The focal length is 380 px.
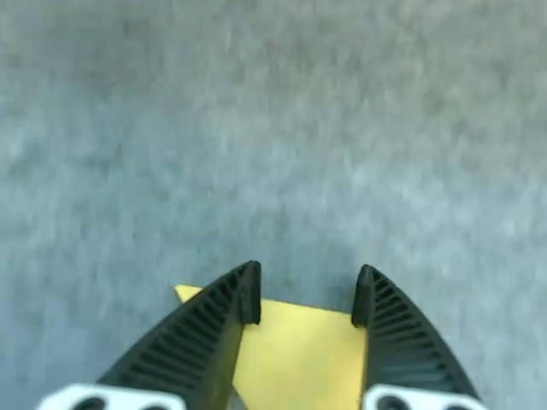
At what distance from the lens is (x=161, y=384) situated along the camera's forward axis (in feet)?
0.258

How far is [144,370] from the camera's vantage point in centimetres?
8.2

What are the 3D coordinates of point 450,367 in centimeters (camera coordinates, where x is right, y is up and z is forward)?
(3.6, -3.5, 8.3)

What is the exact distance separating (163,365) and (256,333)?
0.044m

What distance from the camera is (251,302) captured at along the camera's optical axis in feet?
0.363

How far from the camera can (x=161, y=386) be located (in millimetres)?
79

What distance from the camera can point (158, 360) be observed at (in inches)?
3.29

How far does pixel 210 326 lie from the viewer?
9.4cm

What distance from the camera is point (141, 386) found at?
0.258 ft

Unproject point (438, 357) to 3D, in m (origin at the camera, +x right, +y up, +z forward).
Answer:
(0.034, -0.034, 0.086)

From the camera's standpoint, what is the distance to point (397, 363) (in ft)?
0.276

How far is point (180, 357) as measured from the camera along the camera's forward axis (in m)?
0.085

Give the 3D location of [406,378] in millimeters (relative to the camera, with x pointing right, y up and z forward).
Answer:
(26, -36, 81)
